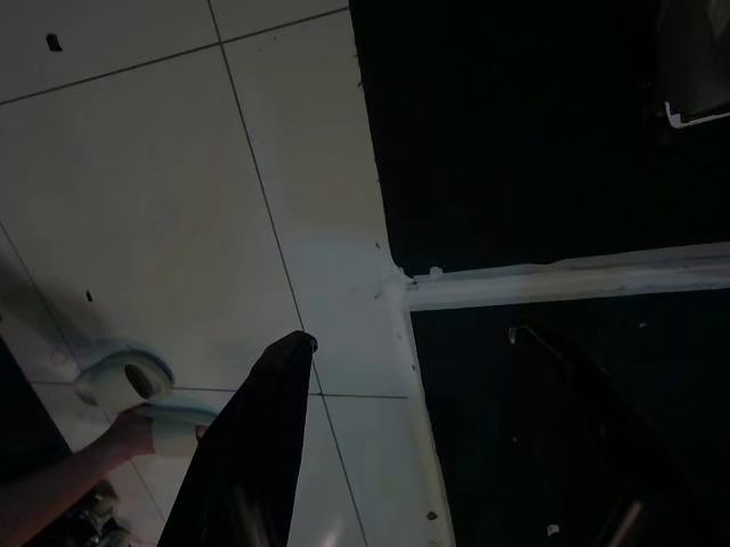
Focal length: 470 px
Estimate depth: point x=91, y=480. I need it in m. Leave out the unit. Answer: 1.088
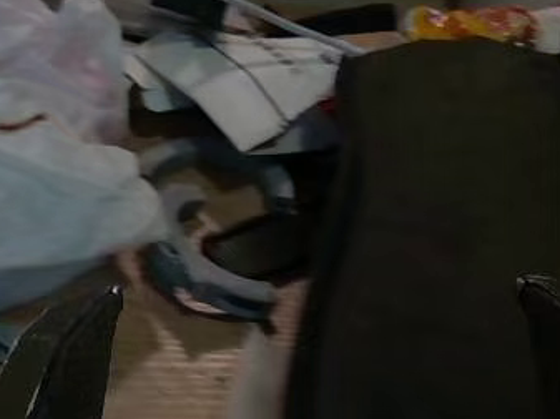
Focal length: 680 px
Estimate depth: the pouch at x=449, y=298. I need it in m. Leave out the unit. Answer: 0.184
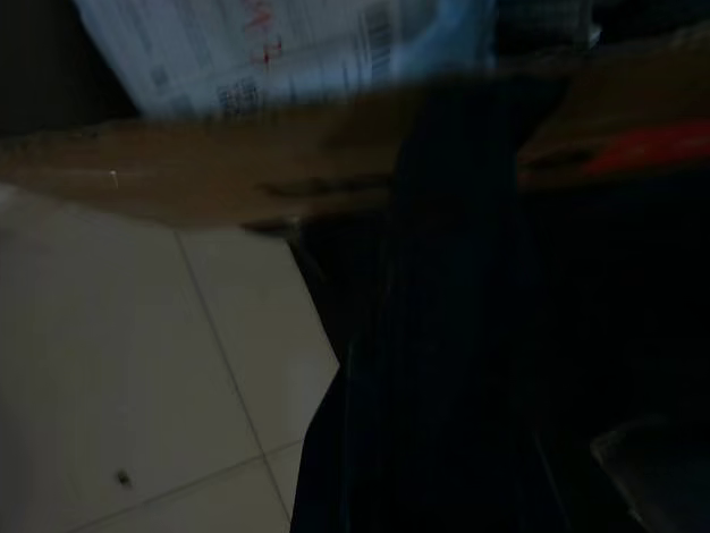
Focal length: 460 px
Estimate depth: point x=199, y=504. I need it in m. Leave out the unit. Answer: 0.851
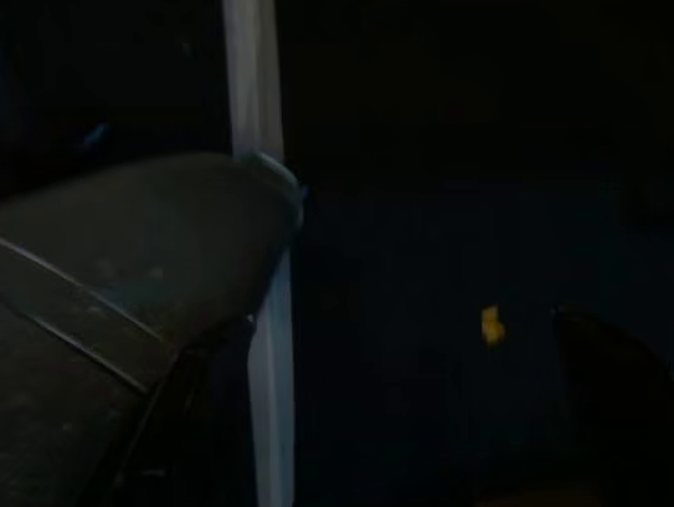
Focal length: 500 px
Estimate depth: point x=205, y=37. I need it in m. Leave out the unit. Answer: 0.574
